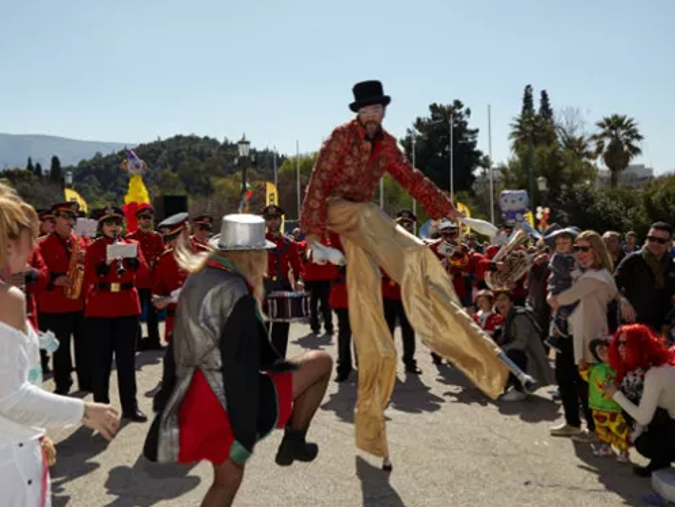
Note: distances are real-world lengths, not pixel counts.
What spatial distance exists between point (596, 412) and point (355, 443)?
198 centimetres

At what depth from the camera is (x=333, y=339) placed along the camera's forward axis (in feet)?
41.3

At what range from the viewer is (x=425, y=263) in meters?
5.12

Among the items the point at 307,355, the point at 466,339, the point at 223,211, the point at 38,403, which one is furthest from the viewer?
the point at 223,211

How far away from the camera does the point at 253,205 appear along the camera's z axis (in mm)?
47244

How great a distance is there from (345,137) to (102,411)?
3095mm

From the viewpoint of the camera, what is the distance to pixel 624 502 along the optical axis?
16.3ft

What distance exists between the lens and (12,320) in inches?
97.7

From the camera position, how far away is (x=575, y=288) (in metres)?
6.38

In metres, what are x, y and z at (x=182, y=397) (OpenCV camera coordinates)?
(-0.75, 0.70, 3.44)

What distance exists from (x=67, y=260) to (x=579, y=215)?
3297 centimetres

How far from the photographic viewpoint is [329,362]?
4.11m

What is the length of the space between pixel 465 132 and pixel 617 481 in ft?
165

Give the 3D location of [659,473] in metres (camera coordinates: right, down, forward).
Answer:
(2.22, 1.52, 5.12)

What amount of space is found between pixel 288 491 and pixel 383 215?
2063mm

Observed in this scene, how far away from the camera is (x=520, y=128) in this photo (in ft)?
188

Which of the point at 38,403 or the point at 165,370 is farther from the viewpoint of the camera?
the point at 165,370

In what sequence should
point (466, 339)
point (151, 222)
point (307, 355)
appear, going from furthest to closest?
point (151, 222) > point (466, 339) > point (307, 355)

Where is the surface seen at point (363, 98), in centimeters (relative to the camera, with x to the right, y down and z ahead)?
(19, -114, 526)

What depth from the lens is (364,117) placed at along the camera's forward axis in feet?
17.2

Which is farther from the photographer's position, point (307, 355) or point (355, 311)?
point (355, 311)

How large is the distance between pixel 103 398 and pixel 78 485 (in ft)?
6.36

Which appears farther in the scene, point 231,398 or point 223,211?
point 223,211
